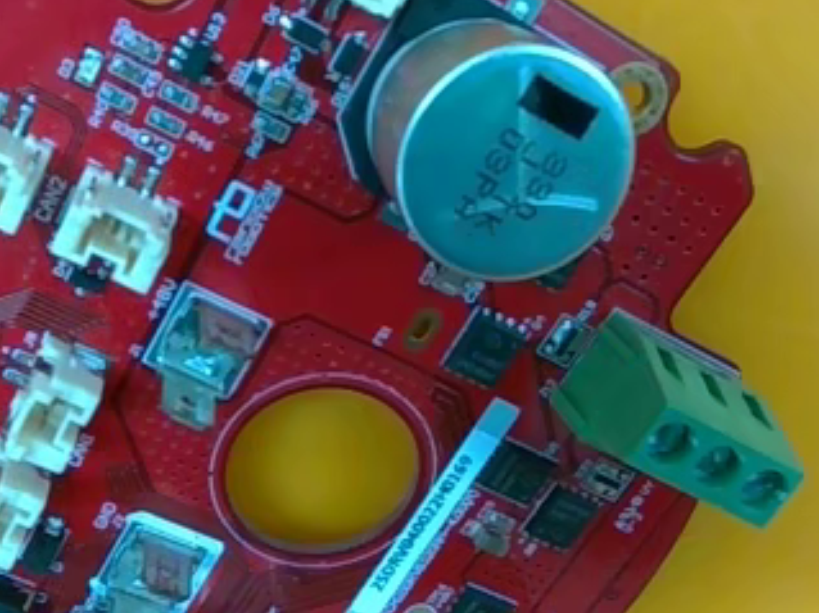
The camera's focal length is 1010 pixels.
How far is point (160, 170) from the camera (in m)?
0.08
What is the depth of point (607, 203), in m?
0.07
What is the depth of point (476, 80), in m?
0.06
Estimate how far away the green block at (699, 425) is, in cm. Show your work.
Physical size ≈ 2.1 cm
Endpoints: (572, 362), (801, 476)
Size in pixels = √((801 - 572)² + (476 - 362)²) = 256 px
Distance = focal length · physical size / size in pixels = 1010 · 2.1 / 256 = 8.3 cm
